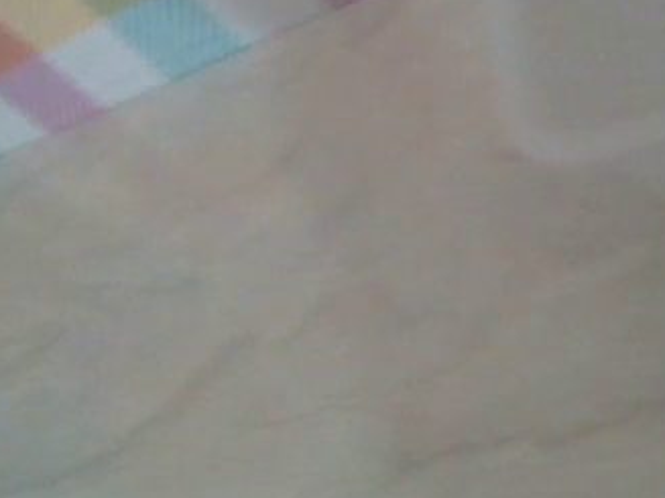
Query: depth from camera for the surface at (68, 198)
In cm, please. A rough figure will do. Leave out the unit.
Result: 70
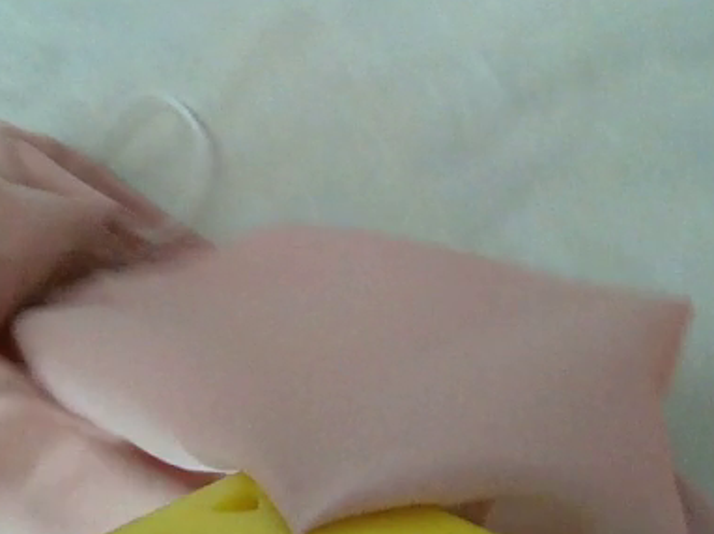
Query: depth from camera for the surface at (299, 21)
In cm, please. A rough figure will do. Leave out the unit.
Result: 40
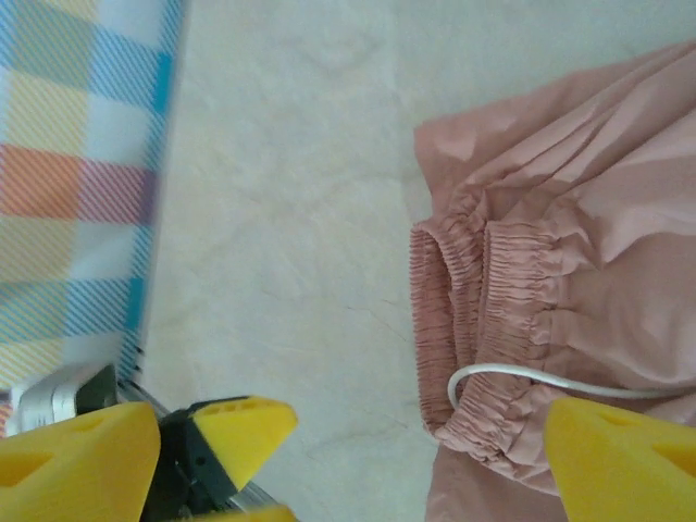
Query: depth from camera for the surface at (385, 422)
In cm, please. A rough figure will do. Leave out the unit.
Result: 37
